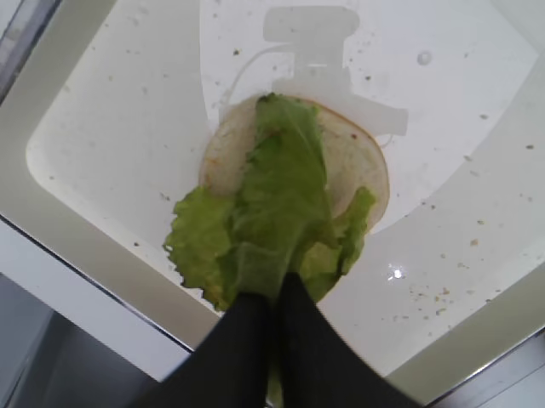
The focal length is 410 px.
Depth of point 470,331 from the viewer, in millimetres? about 222 millimetres
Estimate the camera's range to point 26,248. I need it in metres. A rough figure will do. about 0.24 metres
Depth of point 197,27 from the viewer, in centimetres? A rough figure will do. about 19 centimetres
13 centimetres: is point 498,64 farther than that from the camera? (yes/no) yes
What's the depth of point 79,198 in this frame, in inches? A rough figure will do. about 9 inches
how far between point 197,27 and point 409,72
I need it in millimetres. about 95 millimetres
